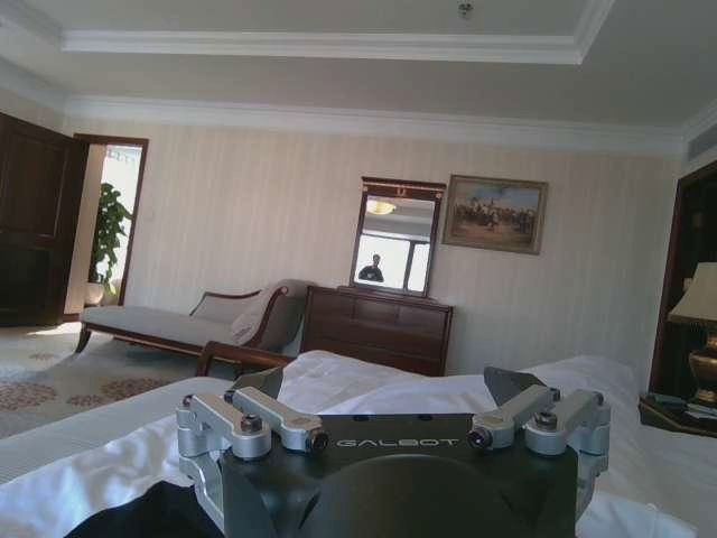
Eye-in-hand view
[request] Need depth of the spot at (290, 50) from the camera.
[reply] Depth: 10.2 feet.
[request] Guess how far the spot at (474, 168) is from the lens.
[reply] Approximately 12.4 feet.
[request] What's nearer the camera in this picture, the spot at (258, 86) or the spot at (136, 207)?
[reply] The spot at (258, 86), I think.
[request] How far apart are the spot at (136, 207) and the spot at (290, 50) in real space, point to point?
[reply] Around 8.0 feet.
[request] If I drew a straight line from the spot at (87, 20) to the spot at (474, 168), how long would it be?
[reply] That's roughly 10.5 feet.
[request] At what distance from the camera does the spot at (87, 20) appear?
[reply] Depth: 10.8 feet.
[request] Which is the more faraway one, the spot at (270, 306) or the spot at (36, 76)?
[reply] Looks like the spot at (36, 76).
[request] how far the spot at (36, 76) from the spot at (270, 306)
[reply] Around 11.1 feet.
